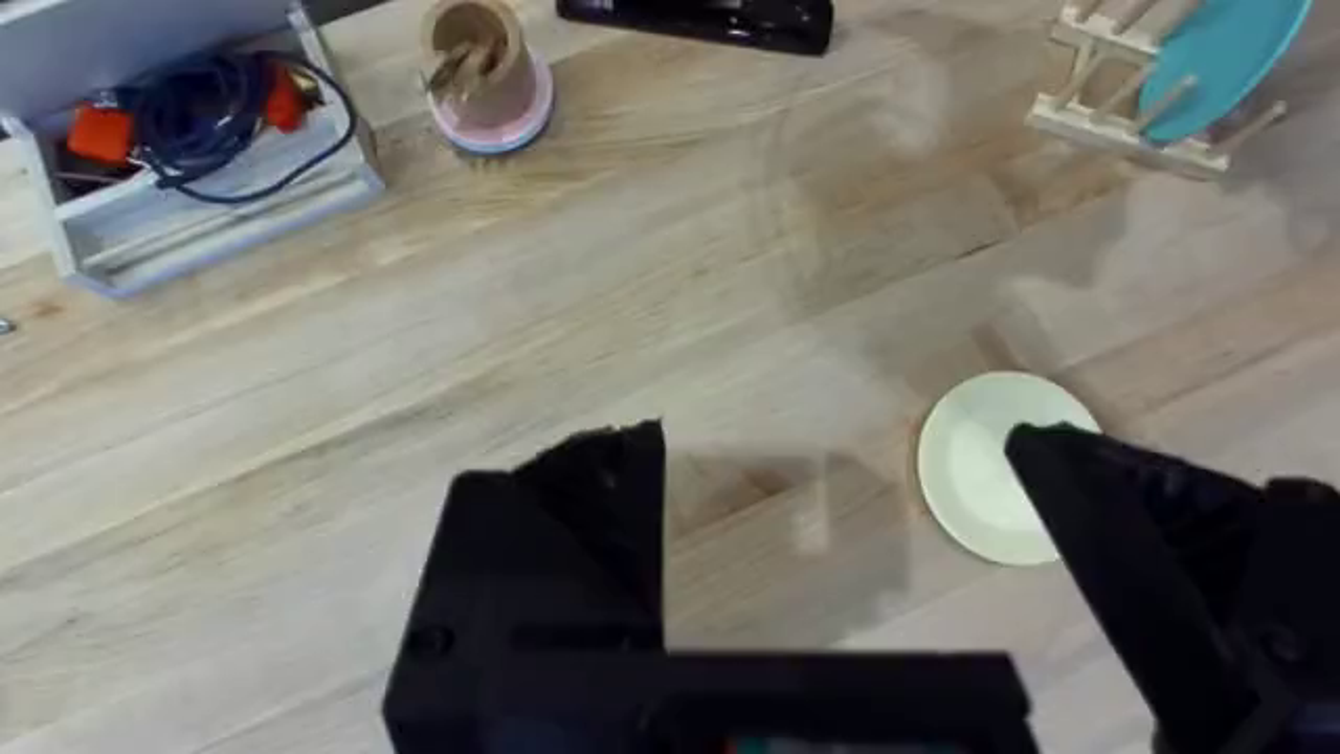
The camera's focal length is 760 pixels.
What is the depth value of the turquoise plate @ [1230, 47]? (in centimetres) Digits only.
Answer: 45
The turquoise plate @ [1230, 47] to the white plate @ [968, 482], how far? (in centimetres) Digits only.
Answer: 30
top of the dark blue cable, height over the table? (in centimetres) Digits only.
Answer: 6
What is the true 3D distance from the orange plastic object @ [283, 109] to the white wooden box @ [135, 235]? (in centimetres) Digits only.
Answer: 13
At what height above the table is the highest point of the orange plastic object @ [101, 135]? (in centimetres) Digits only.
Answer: 5
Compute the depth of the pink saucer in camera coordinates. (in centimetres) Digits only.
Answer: 49
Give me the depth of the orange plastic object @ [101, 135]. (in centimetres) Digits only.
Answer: 45
